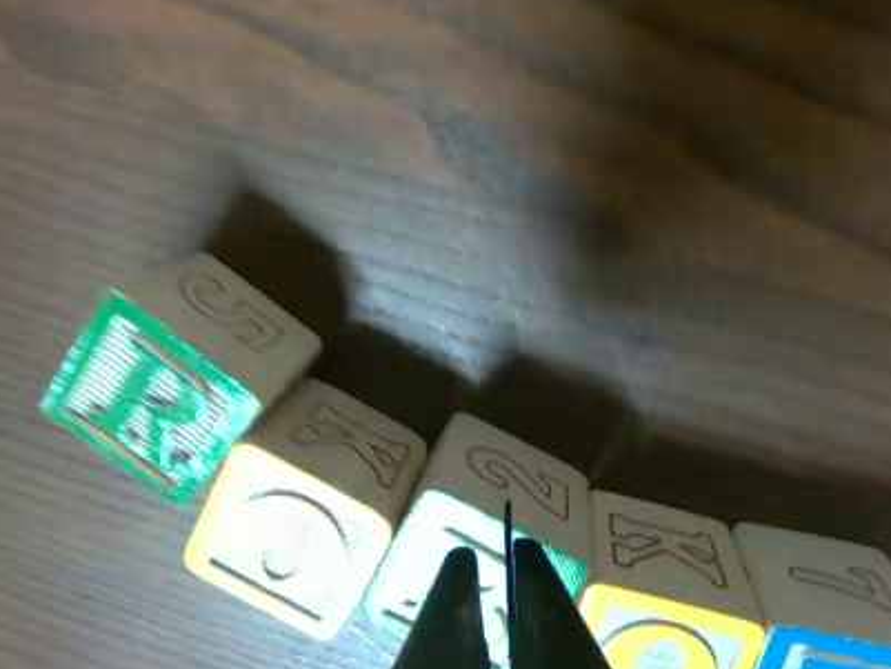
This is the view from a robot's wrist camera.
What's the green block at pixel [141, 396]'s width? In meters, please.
0.030
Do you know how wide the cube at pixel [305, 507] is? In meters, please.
0.030
